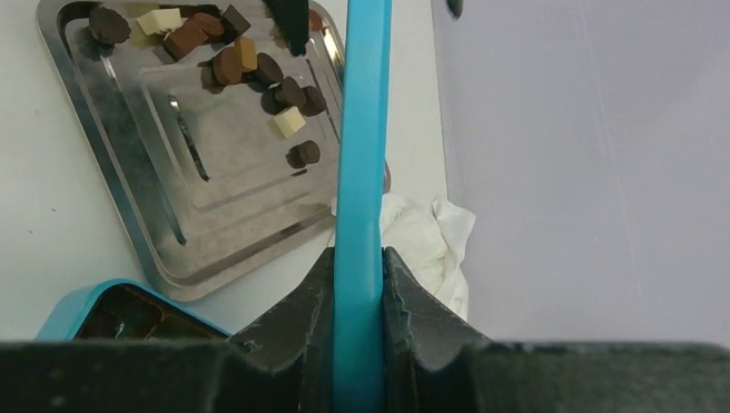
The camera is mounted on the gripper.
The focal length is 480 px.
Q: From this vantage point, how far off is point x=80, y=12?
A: 368 millimetres
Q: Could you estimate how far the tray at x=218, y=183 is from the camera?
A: 435 millimetres
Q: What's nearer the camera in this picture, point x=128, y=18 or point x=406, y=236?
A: point x=128, y=18
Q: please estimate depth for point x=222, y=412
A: 36 millimetres
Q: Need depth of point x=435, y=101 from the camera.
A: 792 millimetres
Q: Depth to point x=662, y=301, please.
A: 555 millimetres
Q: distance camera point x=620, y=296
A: 585 millimetres
